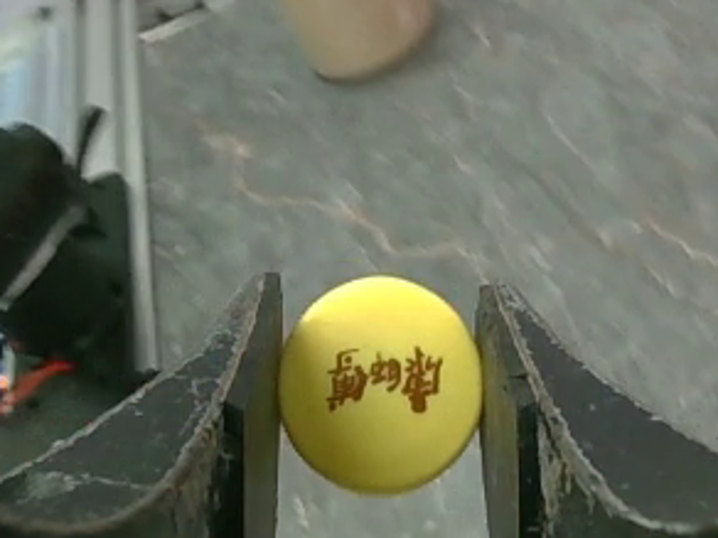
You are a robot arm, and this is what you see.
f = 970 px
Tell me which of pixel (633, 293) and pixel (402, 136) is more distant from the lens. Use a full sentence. Of pixel (633, 293) and pixel (402, 136), the more remote from the camera is pixel (402, 136).
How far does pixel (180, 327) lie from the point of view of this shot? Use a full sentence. The estimated depth of pixel (180, 327) from the camera is 53.1 centimeters.
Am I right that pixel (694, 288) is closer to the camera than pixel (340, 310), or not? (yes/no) No.
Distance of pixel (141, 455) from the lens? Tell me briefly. Judging by eye, pixel (141, 455) is 8.6 centimeters from the camera.
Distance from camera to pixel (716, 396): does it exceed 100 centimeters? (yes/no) No.
